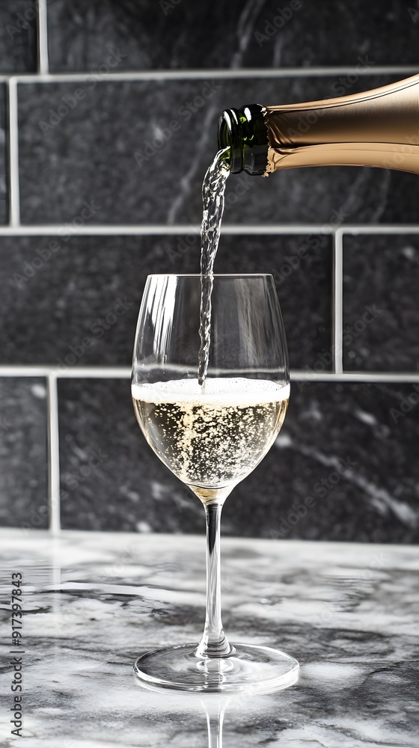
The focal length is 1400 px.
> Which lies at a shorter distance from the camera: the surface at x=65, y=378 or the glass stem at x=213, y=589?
glass stem at x=213, y=589
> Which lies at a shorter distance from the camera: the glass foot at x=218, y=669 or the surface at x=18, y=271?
glass foot at x=218, y=669
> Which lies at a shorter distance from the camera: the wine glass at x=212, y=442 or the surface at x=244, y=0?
wine glass at x=212, y=442
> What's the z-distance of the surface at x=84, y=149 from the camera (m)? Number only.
0.969
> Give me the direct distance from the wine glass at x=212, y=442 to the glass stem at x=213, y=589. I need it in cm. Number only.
8.0
